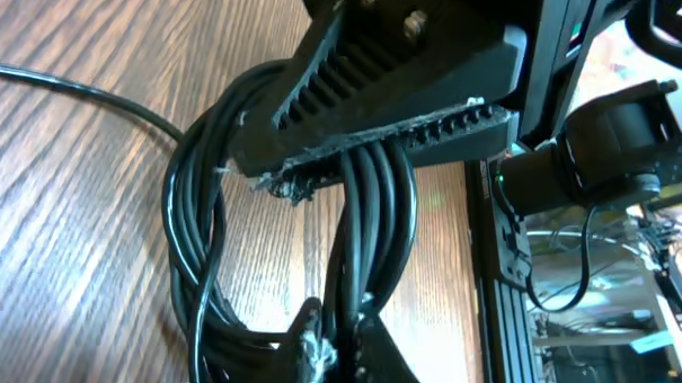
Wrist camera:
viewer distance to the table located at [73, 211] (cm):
15
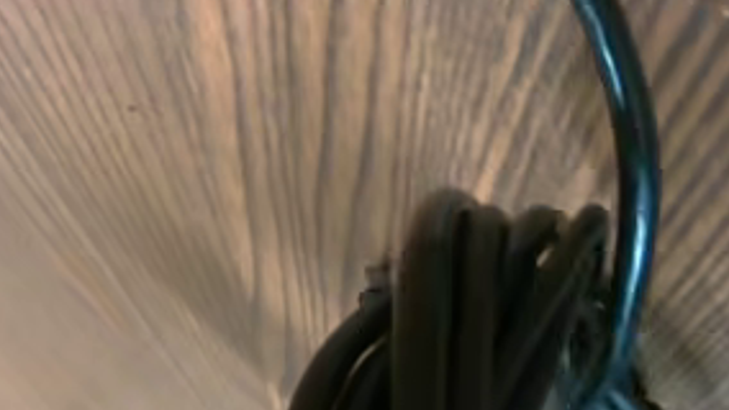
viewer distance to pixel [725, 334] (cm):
15
